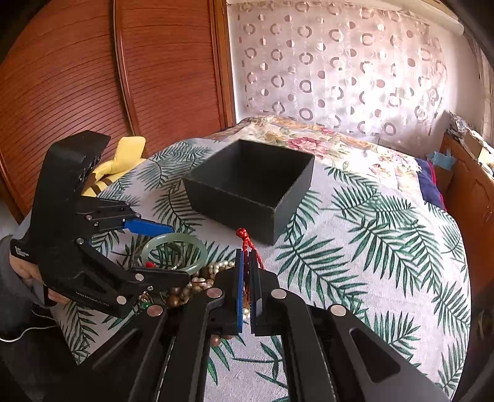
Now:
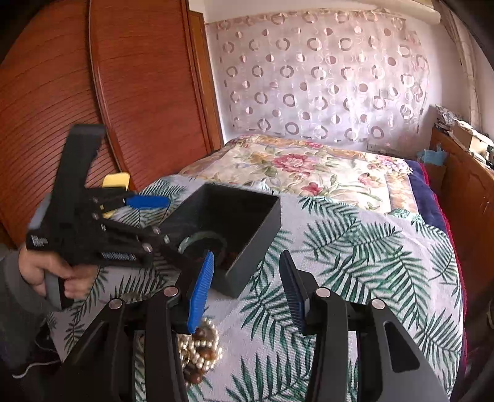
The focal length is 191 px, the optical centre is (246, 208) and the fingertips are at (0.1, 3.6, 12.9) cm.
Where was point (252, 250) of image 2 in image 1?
[291, 198]
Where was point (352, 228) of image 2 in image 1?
[373, 197]
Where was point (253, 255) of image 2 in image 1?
[291, 204]
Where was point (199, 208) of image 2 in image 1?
[231, 162]
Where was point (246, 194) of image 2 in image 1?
[282, 151]
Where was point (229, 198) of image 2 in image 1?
[264, 154]
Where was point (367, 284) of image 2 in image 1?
[390, 245]
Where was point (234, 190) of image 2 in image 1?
[270, 146]
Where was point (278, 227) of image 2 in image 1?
[308, 186]
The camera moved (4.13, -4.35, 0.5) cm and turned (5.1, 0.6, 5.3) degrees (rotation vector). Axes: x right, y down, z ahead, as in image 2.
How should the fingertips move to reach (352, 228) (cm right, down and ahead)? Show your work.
Same point in image 1: (373, 197)
Lens distortion: too large to triangulate
Estimated depth ≈ 25.4 cm
Right of the camera ≈ 16.0 cm
Down from the camera ≈ 2.9 cm
Offset = (right, down, depth) - fingertips = (16.0, 2.9, 25.4) - (0.1, 3.6, 12.9) = (15.9, -0.7, 12.5) cm
Between the fingers? no
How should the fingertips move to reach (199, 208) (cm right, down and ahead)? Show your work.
Same point in image 1: (231, 162)
Lens distortion: small
Corrected for the turn = (231, 162) rotated by (-5.1, -0.6, -5.3) degrees = (226, 181)
Disparity in x = 226 - 199 = 27 px
Pixels from centre = 226 - 246 = -20 px
Depth = (focal length × move right - pixels from centre × move ahead) / disparity = (191 × 4.13 - (-20) × 0.5) / 27 = (788.83 - (-10)) / 27 = 798.83 / 27 = 29.6 cm
Right of the camera = (x - centre x) × depth / focal length = (199 - 246) × 29.6 / 191 = -7.3 cm
Down from the camera = (y - centre y) × depth / focal length = (208 - 208) × 29.6 / 191 = 0.0 cm
Offset = (right, down, depth) - fingertips = (-7.3, 0.0, 29.6) - (0.1, 3.6, 12.9) = (-7.4, -3.6, 16.7) cm
Between the fingers? no
